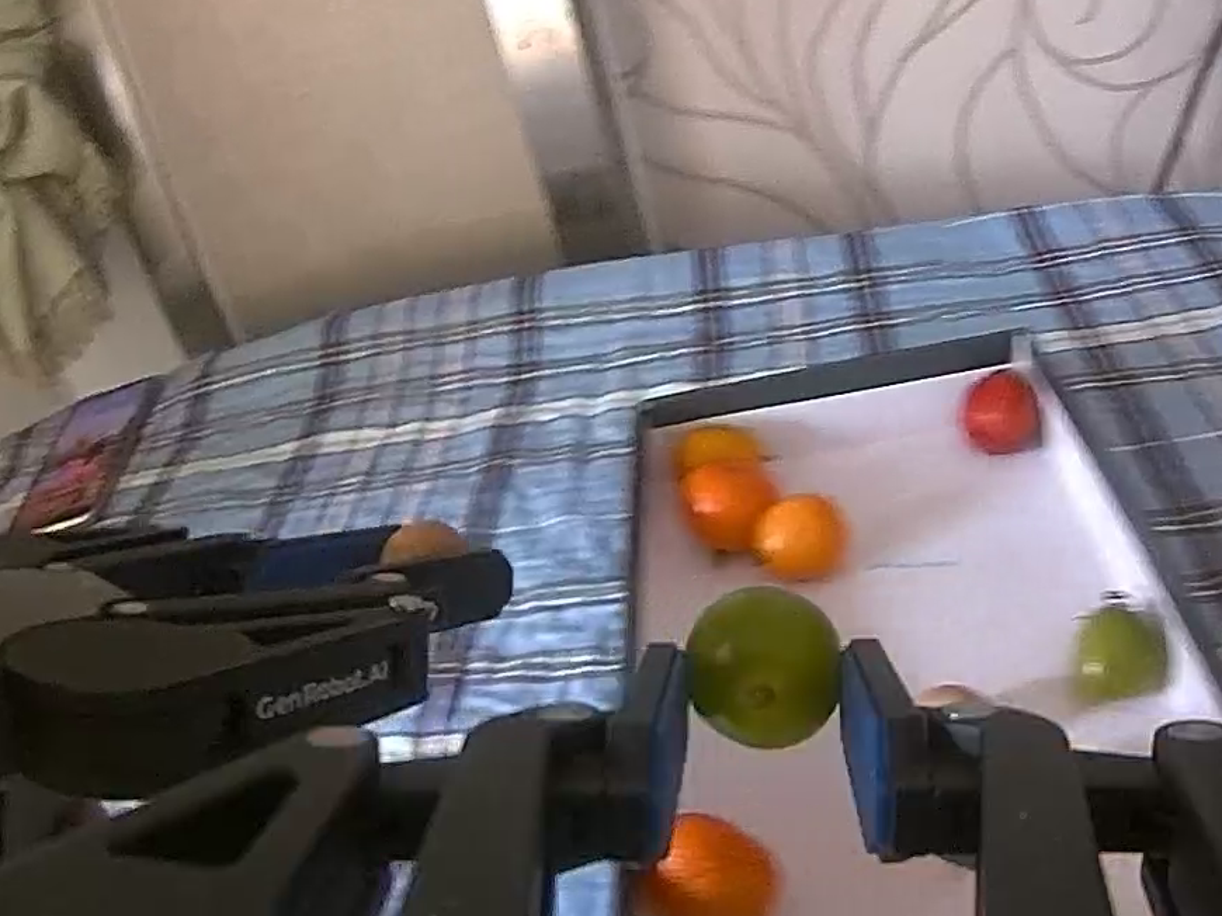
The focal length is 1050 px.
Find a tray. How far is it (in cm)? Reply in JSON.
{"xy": [909, 475], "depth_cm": 42.9}
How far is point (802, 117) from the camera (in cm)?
70.8
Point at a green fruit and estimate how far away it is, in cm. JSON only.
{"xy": [1118, 653], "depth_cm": 30.4}
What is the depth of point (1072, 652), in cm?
33.4
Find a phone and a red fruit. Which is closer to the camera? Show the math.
Phone: pixel (84, 464), depth ≈ 57.9 cm
Red fruit: pixel (1000, 410), depth ≈ 42.1 cm
Depths: 42.1 < 57.9
Answer: red fruit
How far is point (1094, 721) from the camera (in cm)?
30.8
